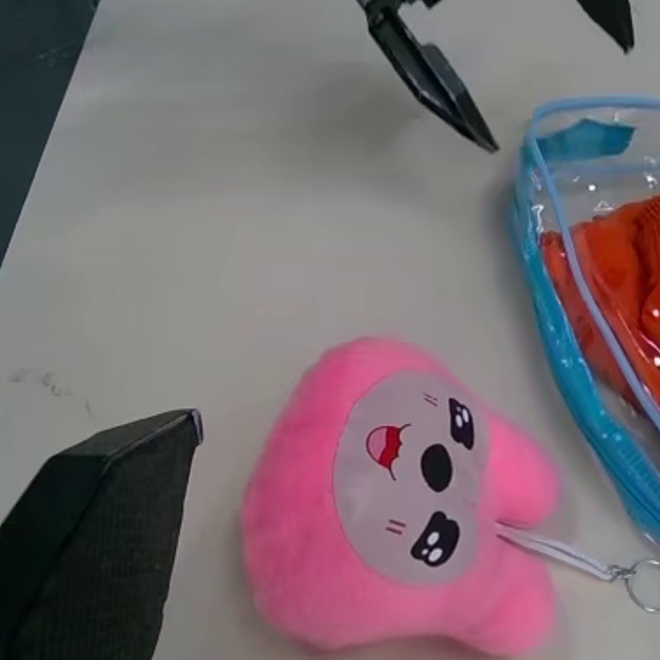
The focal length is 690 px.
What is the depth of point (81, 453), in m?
0.078
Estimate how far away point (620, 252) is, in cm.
28.6
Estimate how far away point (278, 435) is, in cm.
18.8
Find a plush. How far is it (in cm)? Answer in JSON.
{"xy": [388, 479], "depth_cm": 17.1}
